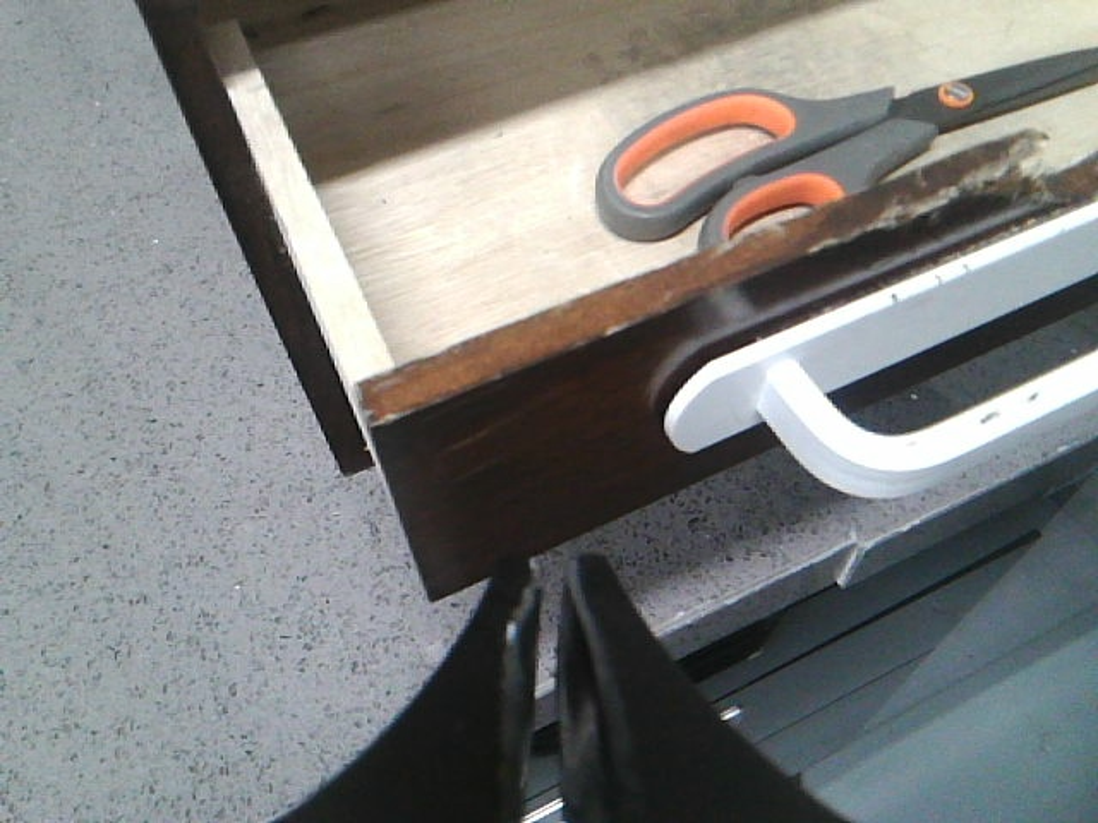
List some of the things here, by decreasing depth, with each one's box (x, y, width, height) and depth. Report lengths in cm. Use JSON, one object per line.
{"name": "wooden drawer box", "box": [139, 0, 959, 597], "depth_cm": 27.0}
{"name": "gray and orange scissors", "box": [597, 48, 501, 199], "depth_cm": 26.6}

